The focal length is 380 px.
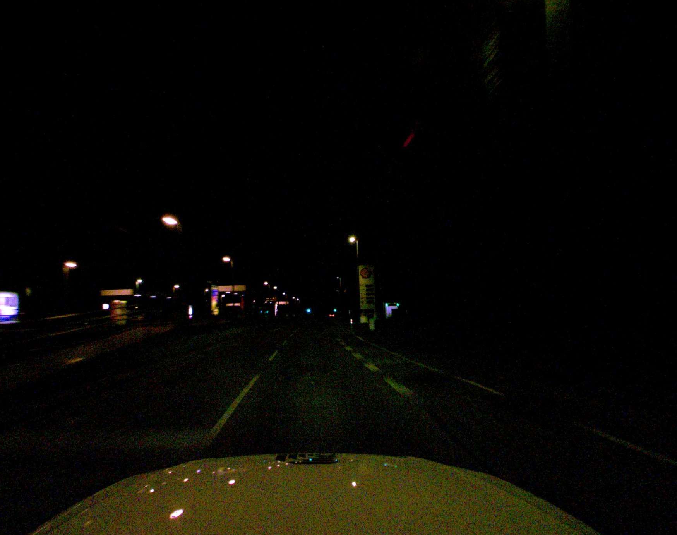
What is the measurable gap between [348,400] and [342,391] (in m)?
0.66

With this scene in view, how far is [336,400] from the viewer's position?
6.13 meters

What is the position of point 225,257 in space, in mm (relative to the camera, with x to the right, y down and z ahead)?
(-7415, -623, 24233)

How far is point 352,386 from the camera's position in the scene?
728cm

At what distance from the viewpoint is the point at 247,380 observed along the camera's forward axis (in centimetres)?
806

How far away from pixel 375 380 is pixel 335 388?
1.19m

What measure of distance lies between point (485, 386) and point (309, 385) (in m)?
3.29

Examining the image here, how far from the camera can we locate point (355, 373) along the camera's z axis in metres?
8.84

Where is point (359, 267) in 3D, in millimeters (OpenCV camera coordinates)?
(2082, 78, 39213)

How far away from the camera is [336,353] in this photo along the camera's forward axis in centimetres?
1371

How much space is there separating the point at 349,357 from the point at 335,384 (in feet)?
16.0

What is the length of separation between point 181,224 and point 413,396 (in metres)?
11.6

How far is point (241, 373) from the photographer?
29.3ft

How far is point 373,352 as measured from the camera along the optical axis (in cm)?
1393

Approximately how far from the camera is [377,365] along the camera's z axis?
1038 cm

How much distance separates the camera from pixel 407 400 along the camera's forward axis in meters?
6.08

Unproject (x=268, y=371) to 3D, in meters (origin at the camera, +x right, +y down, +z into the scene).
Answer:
(-1.79, 2.63, 9.26)
